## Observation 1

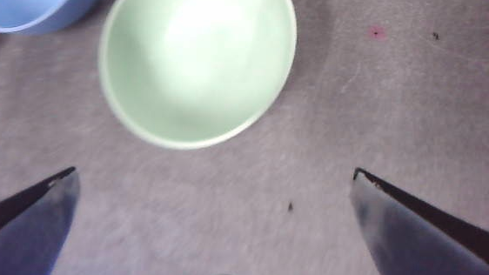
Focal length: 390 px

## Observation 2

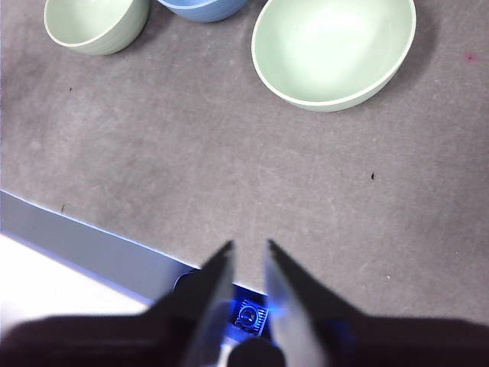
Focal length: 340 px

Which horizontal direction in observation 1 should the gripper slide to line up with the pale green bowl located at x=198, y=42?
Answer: Left
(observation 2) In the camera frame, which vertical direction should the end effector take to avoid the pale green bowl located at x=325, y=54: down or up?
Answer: Down
